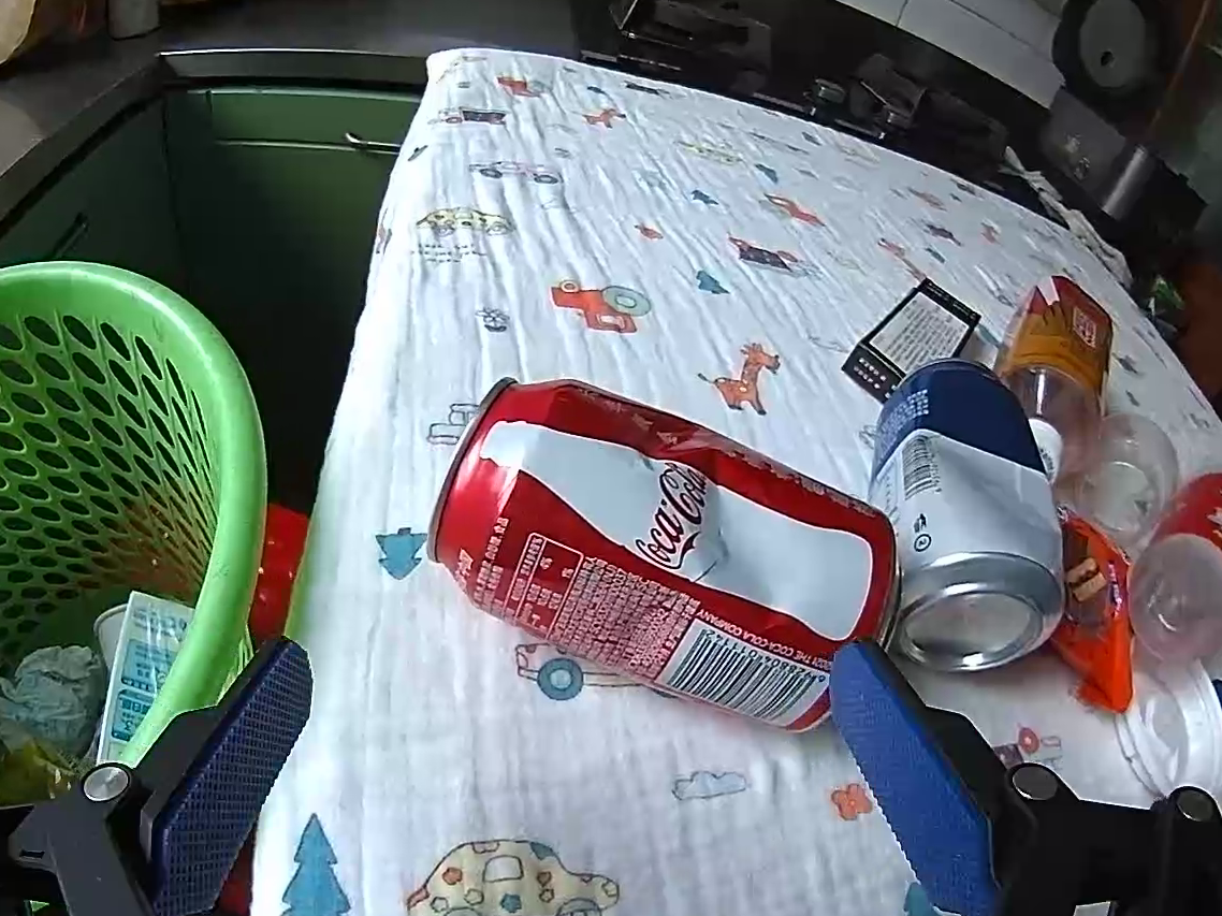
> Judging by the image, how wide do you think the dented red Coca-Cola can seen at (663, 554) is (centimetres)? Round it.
6 centimetres
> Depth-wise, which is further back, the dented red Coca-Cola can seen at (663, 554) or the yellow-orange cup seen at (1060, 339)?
The yellow-orange cup
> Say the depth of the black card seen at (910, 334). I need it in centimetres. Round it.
30 centimetres
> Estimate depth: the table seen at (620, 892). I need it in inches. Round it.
6 inches
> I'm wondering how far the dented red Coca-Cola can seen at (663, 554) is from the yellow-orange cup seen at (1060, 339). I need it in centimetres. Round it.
27 centimetres
